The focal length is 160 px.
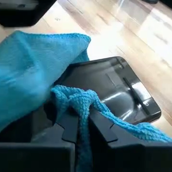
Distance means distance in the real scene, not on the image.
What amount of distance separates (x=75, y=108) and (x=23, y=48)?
47 millimetres

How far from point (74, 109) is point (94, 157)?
0.093 feet

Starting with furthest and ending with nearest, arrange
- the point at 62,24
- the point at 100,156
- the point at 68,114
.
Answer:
the point at 62,24
the point at 68,114
the point at 100,156

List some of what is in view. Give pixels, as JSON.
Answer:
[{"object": "black phone", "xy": [117, 93]}]

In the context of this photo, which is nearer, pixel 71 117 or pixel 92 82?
pixel 71 117

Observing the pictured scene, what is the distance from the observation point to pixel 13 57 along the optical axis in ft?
0.280

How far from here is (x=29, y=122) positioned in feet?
0.328

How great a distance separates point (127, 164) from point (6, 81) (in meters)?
0.068

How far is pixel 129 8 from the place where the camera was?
27.7 cm

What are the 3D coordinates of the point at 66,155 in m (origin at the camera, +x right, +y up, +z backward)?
(-0.004, -0.016, -0.034)

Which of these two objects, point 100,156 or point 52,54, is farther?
point 52,54

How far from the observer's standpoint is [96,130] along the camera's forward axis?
0.236 feet

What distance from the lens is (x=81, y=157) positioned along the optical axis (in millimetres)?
79

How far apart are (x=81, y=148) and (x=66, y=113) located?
0.020 metres

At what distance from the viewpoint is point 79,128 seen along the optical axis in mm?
81

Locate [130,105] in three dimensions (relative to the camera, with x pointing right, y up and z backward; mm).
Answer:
(37, -17, -137)

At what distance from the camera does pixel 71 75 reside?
13.2cm

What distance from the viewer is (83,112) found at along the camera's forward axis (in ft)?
0.290
